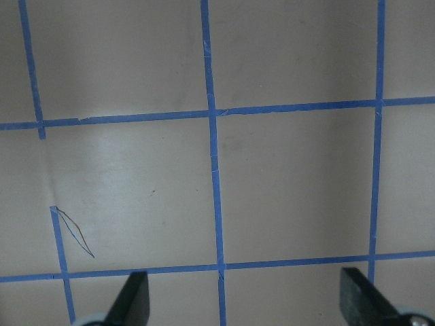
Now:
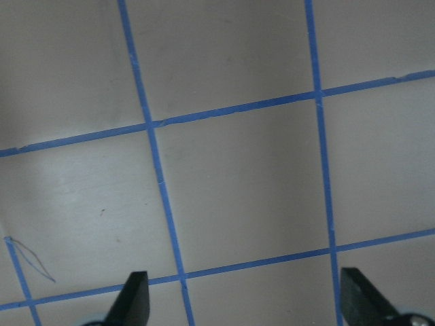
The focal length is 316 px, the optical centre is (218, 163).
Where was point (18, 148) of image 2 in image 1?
[79, 119]
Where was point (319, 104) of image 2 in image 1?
[379, 113]
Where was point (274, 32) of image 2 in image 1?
[346, 38]
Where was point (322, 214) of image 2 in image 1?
[366, 221]
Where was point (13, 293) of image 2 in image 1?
[49, 264]
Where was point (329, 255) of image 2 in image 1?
[367, 262]
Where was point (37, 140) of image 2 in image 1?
[100, 114]
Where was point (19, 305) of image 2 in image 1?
[53, 277]
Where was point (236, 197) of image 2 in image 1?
[285, 194]
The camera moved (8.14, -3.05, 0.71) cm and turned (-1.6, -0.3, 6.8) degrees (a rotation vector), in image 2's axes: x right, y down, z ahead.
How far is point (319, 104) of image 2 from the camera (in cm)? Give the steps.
Same point in image 1: (379, 113)
Lens distortion: small
Corrected for the turn = (379, 113) rotated by (1.6, 0.3, -6.8) degrees = (374, 85)
Disparity in x = 374 - 319 = 55 px
Pixels from centre = 374 - 218 = 156 px
Depth = (focal length * move right - pixels from centre * move ahead) / disparity = (316 * 8.14 - 156 * 0.71) / 55 = (2572.24 - 110.76) / 55 = 2461.48 / 55 = 44.8 cm
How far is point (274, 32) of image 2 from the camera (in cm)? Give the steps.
Same point in image 1: (346, 38)
Lens distortion: small
Corrected for the turn = (346, 38) rotated by (1.6, 0.3, -6.8) degrees = (333, 13)
Disparity in x = 333 - 274 = 59 px
Pixels from centre = 333 - 218 = 115 px
Depth = (focal length * move right - pixels from centre * move ahead) / disparity = (316 * 8.14 - 115 * 0.71) / 59 = (2572.24 - 81.65) / 59 = 2490.59 / 59 = 42.2 cm
